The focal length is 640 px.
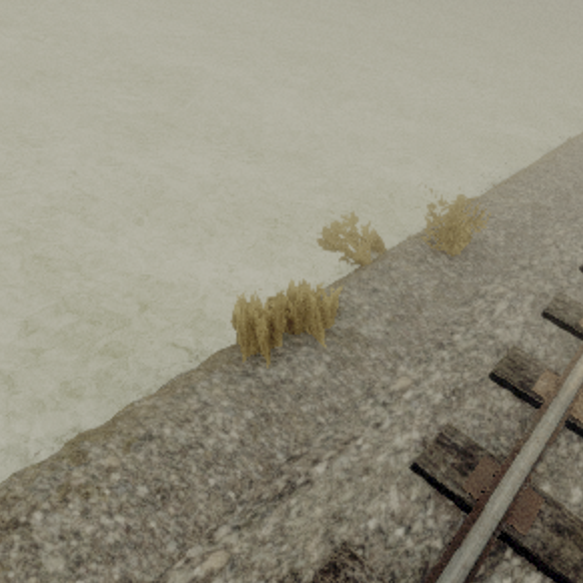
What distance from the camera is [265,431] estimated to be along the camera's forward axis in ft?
14.9

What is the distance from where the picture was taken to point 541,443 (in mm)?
4812

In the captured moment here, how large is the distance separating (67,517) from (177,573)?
65 centimetres

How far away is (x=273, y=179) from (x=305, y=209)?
91 cm

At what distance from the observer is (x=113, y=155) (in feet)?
30.9

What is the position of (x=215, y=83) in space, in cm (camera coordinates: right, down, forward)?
(-163, -454, 1348)

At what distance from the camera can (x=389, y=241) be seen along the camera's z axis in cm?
941

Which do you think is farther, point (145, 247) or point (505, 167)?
point (505, 167)

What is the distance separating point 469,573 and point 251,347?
6.78 feet

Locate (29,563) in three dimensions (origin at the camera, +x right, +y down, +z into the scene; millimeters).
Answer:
(-1331, 1361, 3285)

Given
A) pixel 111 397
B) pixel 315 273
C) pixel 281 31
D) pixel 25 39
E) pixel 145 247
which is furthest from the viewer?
pixel 281 31

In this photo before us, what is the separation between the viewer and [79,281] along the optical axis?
6844 mm

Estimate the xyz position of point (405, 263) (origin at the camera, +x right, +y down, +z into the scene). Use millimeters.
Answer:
(1140, -337, 7140)

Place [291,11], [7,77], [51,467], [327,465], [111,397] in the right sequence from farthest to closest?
1. [291,11]
2. [7,77]
3. [111,397]
4. [327,465]
5. [51,467]

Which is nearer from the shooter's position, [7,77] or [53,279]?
[53,279]

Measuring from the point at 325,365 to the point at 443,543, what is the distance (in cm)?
151

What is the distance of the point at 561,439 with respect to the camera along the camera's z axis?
533 centimetres

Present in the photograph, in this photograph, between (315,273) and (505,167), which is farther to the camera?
(505,167)

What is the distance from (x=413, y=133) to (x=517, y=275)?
7683mm

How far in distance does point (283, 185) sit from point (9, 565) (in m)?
7.86

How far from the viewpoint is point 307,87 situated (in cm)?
1506

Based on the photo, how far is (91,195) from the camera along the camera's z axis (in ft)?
27.2

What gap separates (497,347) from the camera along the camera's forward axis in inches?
238
